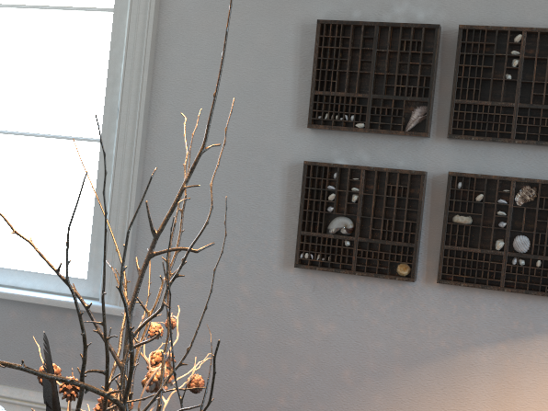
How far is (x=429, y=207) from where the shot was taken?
3.07 metres

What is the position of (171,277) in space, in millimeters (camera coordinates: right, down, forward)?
(-136, 95, 1081)

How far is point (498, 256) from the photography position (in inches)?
117

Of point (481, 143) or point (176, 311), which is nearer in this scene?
point (481, 143)

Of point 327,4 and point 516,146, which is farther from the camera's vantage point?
point 327,4

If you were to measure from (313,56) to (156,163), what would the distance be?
0.78 m

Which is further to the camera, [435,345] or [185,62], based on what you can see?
[185,62]

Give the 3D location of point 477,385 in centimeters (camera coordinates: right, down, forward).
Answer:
(76, 67, 299)

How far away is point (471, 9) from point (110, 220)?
167cm

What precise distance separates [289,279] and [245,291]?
0.19 metres

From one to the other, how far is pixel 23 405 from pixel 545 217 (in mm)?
2289

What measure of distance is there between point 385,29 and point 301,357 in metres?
1.31

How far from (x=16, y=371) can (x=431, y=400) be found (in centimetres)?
179

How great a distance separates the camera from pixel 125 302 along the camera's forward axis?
35.9 inches

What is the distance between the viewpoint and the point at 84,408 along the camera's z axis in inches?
135

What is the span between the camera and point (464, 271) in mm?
3012

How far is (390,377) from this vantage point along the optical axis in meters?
3.08

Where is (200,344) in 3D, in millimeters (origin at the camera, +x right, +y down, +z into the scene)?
(-297, 566, 3310)

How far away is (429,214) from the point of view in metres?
3.06

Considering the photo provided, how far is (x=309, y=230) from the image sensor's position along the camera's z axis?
3184 mm

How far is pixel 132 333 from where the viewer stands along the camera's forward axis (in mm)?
1012
